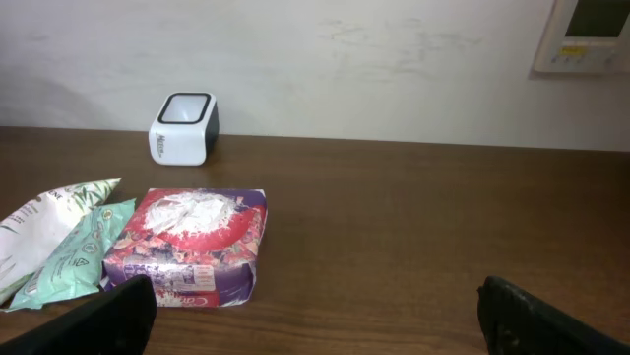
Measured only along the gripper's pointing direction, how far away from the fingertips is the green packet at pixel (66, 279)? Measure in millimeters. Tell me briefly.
I'd say 137 millimeters.
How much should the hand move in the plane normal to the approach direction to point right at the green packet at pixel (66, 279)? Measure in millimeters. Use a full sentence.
It's 212 millimeters to the left and 123 millimeters down in the gripper's frame.
